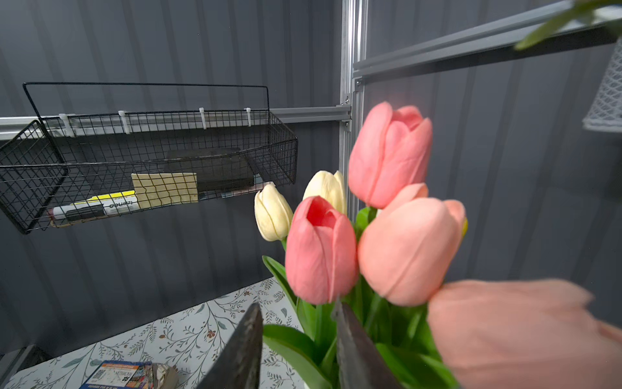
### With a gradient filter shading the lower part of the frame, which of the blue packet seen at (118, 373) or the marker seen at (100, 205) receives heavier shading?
the blue packet

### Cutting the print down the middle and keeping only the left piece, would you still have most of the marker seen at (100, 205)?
yes

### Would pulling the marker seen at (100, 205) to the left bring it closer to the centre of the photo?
no

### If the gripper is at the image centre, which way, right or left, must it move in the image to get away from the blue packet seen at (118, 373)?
right

